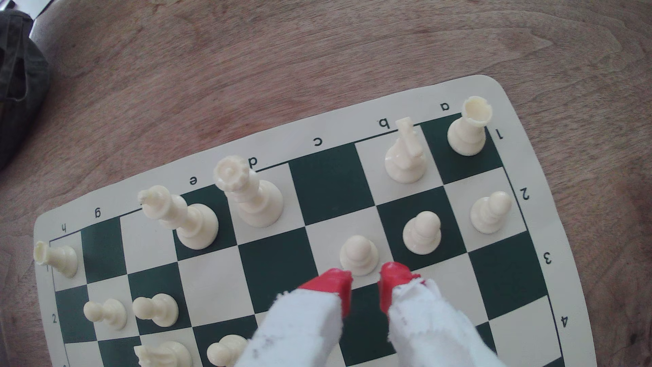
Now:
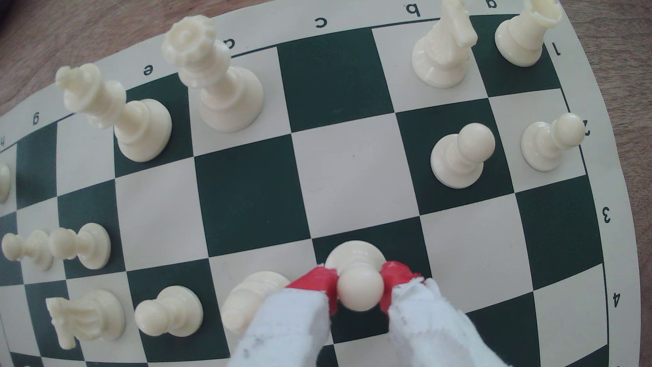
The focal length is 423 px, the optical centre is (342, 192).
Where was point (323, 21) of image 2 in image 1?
[319, 141]
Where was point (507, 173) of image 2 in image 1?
[461, 239]
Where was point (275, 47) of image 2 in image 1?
[287, 163]
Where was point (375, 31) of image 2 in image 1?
[357, 144]
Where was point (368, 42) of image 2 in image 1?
[353, 154]
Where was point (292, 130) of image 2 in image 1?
[306, 224]
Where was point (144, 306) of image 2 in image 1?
[213, 346]
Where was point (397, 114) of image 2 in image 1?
[377, 206]
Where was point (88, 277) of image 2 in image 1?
[159, 332]
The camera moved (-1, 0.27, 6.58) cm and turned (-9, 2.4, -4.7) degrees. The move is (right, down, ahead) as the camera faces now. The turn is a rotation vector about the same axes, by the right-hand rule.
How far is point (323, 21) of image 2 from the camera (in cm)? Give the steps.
Match in image 1: (319, 141)
Lens distortion: too large to triangulate
Depth ≈ 15.2 cm
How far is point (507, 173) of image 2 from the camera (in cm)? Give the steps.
Match in image 1: (461, 239)
Lens distortion: too large to triangulate
Depth ≈ 14.2 cm
